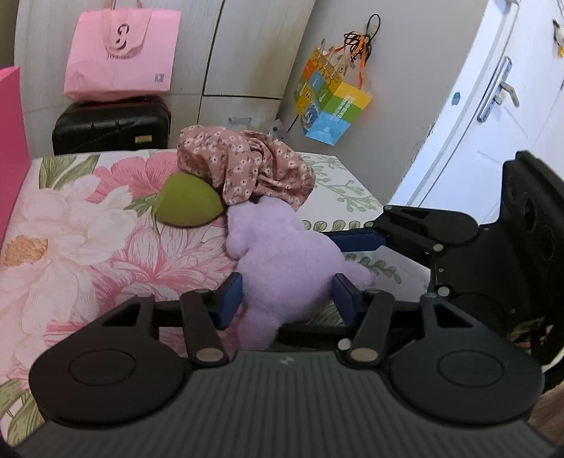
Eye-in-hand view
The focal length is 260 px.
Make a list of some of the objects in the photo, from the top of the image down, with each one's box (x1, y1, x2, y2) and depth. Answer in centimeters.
- pink tote bag: [64, 0, 180, 101]; 47.6 cm
- black cable: [344, 13, 381, 63]; 59.3 cm
- colorful paper gift bag: [294, 46, 372, 146]; 62.2 cm
- black case: [52, 96, 171, 155]; 56.3 cm
- pink floral fabric: [177, 125, 315, 210]; 18.0 cm
- green plastic object: [153, 173, 225, 227]; 17.7 cm

